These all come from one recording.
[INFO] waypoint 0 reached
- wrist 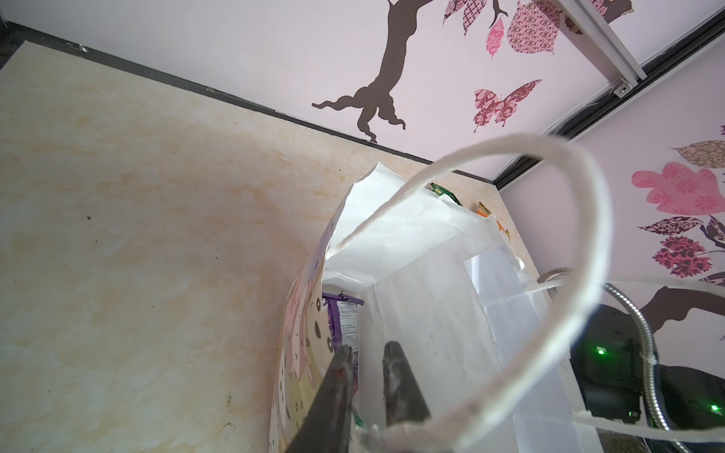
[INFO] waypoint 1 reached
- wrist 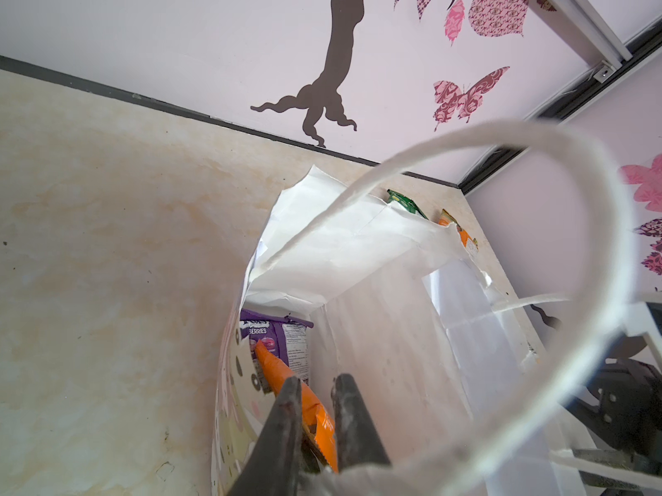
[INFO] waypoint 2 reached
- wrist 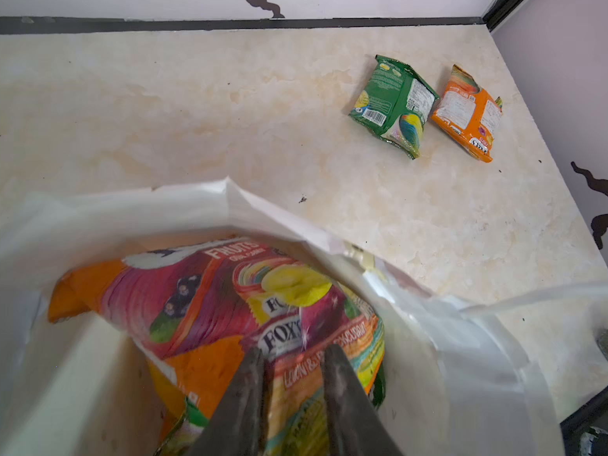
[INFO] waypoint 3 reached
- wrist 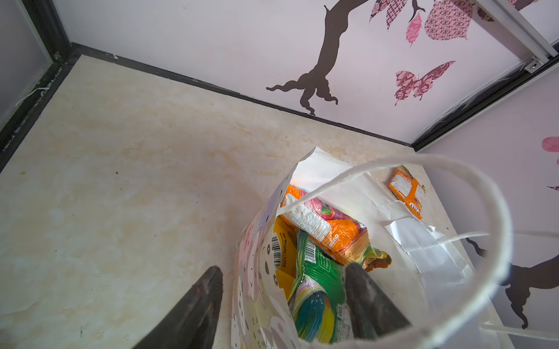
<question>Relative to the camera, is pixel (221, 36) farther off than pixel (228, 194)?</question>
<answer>Yes</answer>
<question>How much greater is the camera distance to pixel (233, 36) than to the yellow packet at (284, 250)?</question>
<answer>229 mm</answer>
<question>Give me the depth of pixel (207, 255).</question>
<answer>335 mm</answer>
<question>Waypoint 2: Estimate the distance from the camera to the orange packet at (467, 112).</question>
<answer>489 mm</answer>
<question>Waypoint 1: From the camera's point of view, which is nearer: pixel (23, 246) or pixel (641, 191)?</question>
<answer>Pixel (23, 246)</answer>
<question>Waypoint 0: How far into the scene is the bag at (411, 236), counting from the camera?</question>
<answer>241 mm</answer>
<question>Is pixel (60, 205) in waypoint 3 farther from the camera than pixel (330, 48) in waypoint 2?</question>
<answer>No</answer>
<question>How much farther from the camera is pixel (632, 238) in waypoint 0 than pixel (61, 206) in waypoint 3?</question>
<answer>384 mm</answer>
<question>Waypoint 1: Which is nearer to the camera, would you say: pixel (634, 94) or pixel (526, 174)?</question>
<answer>Pixel (634, 94)</answer>
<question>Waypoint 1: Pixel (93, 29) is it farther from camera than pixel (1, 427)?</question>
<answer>Yes</answer>
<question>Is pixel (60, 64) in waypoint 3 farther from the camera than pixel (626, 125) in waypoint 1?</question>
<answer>No</answer>
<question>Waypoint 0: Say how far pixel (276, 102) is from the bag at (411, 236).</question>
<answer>465 mm</answer>
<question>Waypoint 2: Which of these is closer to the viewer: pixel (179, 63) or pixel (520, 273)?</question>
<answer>Pixel (179, 63)</answer>
